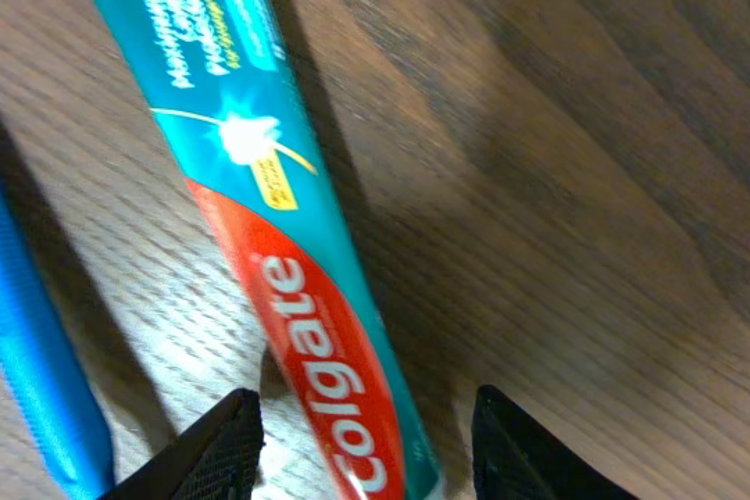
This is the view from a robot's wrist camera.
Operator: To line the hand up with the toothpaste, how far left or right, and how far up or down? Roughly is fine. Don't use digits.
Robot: left three centimetres and up seven centimetres
